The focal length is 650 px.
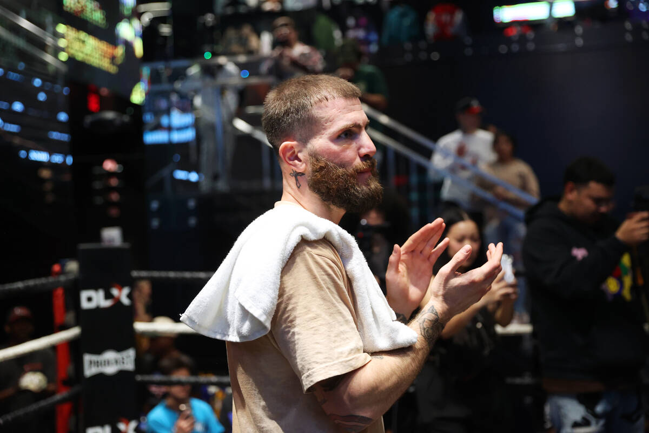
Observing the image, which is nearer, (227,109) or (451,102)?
(227,109)

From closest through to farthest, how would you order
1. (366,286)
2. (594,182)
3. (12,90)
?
1. (366,286)
2. (594,182)
3. (12,90)

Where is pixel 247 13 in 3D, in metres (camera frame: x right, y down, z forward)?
(-1.20, -3.14, 10.13)

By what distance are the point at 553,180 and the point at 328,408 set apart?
804 cm

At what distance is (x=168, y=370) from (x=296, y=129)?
2980mm

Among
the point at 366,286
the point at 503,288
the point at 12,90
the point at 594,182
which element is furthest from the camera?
the point at 12,90

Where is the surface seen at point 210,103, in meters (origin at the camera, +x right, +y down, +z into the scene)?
(-1.20, -1.18, 6.86)

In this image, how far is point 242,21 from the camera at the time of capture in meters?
10.1

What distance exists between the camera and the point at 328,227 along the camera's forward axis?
4.96 feet

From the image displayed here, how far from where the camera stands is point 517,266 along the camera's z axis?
22.8 ft

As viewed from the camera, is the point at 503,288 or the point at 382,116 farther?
the point at 382,116

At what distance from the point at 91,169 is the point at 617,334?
8.07 metres

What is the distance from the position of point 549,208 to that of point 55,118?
11.8ft

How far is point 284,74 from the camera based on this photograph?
6852 mm

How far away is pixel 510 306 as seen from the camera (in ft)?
9.87

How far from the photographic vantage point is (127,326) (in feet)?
10.7

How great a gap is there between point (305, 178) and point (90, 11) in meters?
6.14

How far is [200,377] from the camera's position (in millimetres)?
3330

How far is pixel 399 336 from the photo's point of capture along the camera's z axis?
1.52m

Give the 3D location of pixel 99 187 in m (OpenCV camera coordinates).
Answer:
(-3.30, -0.42, 9.58)

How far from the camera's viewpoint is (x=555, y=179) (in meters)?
8.82

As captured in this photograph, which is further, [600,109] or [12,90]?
[600,109]

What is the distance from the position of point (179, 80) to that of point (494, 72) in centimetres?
448
